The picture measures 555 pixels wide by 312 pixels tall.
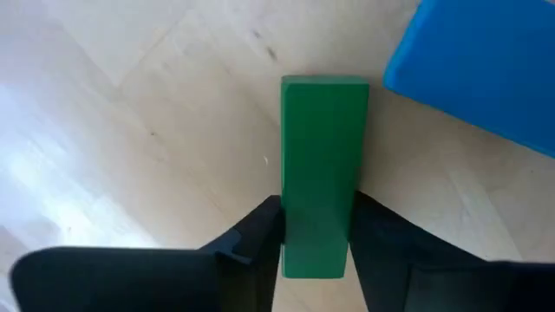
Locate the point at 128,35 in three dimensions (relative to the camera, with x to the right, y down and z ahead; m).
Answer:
(-0.053, -0.043, 0.098)

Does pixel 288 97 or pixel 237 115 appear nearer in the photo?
pixel 288 97

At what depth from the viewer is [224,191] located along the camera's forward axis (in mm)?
117

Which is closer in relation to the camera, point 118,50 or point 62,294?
point 62,294

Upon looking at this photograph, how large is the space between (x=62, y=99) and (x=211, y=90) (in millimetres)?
70

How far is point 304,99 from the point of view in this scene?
0.259ft

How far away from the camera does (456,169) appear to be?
0.091 metres

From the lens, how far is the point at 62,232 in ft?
0.517

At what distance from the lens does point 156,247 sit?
0.147m

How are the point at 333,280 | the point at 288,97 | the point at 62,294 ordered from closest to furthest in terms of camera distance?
the point at 62,294, the point at 288,97, the point at 333,280

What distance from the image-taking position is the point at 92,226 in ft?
0.487

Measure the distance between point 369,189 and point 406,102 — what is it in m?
0.033

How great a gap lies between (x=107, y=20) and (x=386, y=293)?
0.406 ft

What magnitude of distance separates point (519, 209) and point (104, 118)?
0.517ft

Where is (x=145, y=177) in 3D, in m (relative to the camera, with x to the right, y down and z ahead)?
(-0.060, 0.008, 0.124)

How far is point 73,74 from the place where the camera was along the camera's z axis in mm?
110

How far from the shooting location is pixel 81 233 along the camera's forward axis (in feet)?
0.502
